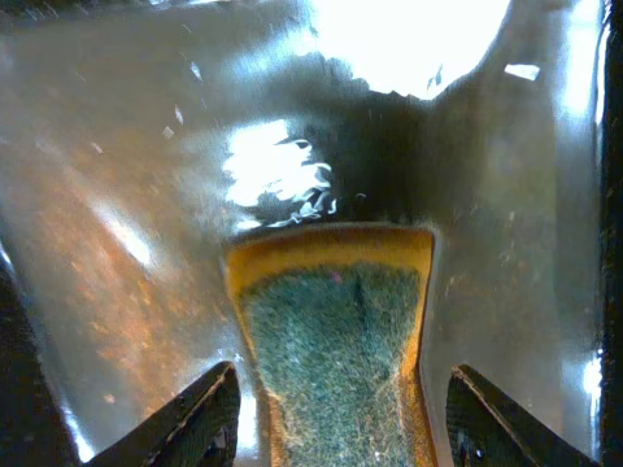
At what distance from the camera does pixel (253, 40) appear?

That's 0.104 meters.

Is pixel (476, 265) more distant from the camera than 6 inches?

No.

